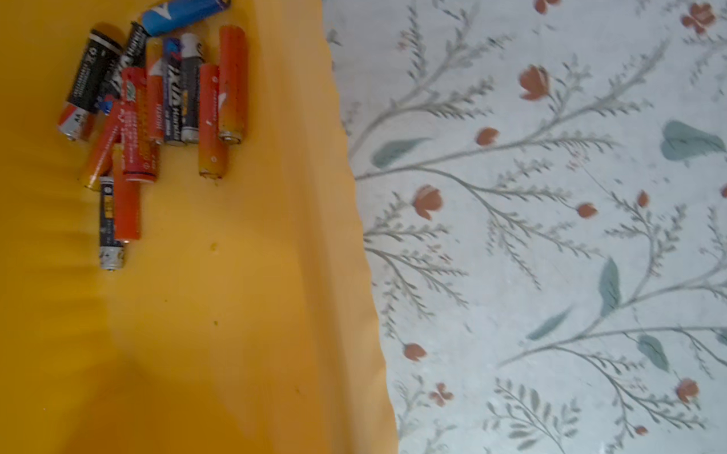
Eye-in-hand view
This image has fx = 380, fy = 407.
Is the surface at (x=672, y=181) less than 40 cm away from where the picture was taken? Answer yes or no. -> Yes.
Say the depth of the surface at (x=602, y=129). Measure in cm. Number only. -> 19.0
Tell me how far into the scene the surface at (x=62, y=153) sits, measured from the camera. Measure in cm. Number only. -> 19.6
The surface at (x=474, y=441) — depth, in cm? Number only. -> 19.4
Depth of the surface at (x=141, y=171) from the viewer, in cm? Number only. -> 19.2
Report the point-to-point distance between the surface at (x=177, y=152) and the surface at (x=672, y=181). Measure in cm. Number only. -> 24.1
What's the distance to the surface at (x=665, y=33) from the camera position, in cm? Number only. -> 18.8
camera to the surface at (x=177, y=152) distance pls
Measure in cm. Number only. -> 19.5
